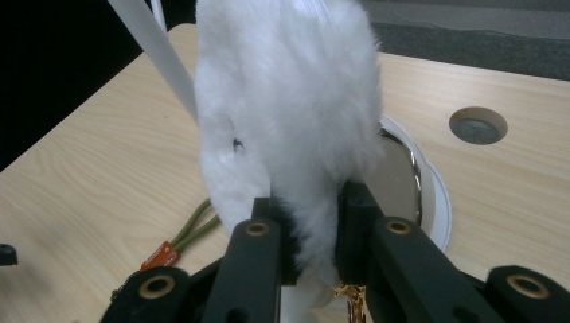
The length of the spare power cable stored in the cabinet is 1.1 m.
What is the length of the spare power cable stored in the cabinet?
1.1 m

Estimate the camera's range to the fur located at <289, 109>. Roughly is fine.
8 cm

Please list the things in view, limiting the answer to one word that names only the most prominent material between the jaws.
Fur

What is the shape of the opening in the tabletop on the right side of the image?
Round

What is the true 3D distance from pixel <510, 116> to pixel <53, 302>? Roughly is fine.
49 cm

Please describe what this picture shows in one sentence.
A black gripper holds a fluffy white item above a light wood-patterned tabletop, with a round white-rimmed object behind it and a greenish cord with an orange-brown tag to the left.

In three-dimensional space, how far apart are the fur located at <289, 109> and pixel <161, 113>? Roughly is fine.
39 cm

